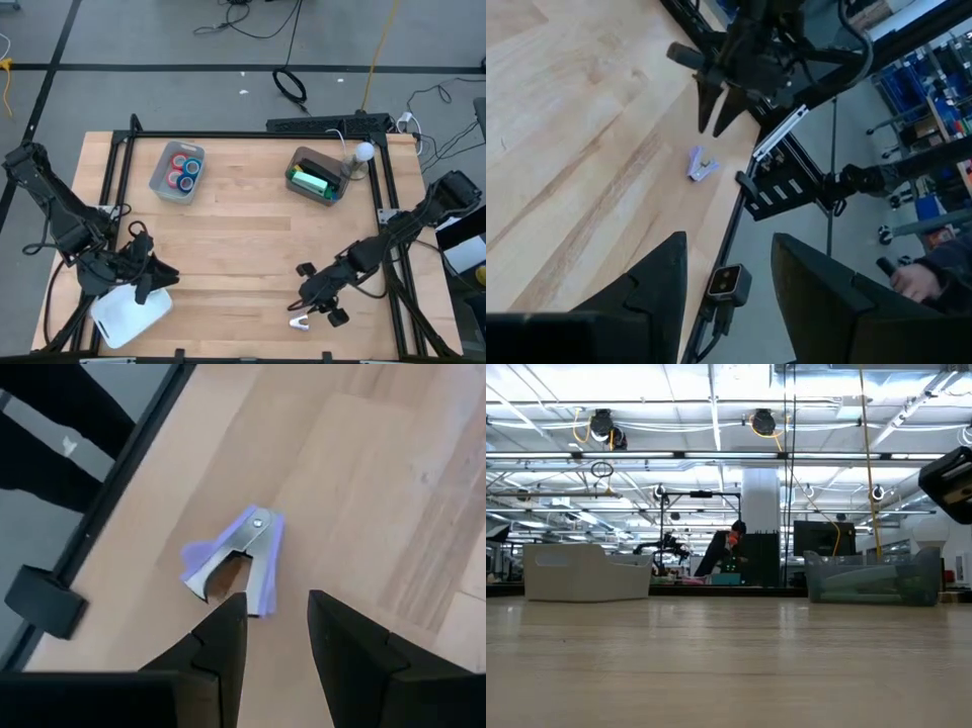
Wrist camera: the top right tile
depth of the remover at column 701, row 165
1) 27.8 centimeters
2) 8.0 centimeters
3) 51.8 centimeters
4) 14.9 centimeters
3
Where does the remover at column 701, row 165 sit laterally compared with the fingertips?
Left 0.4 centimeters.
